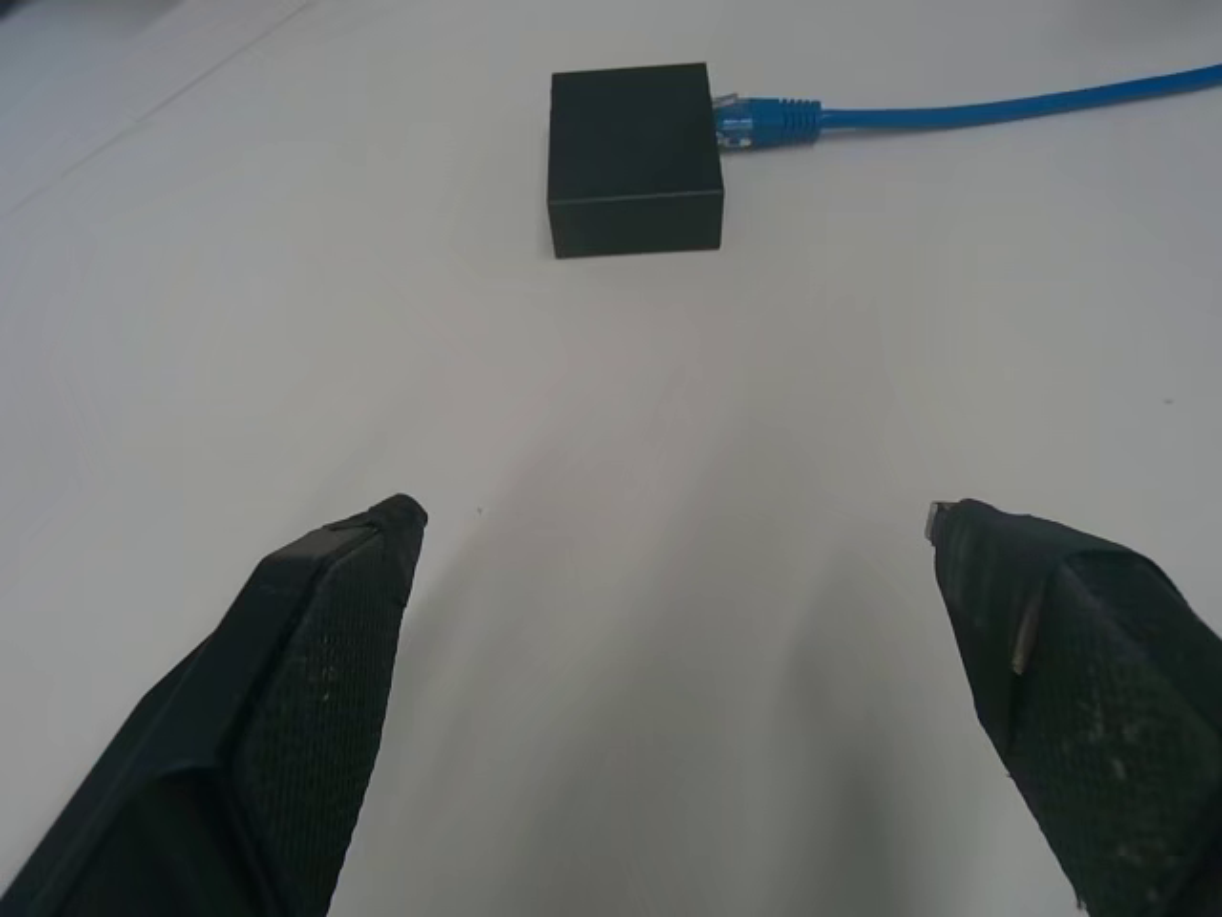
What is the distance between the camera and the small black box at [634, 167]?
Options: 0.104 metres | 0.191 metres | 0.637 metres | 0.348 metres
0.191 metres
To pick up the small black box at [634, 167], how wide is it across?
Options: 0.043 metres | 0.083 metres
0.043 metres
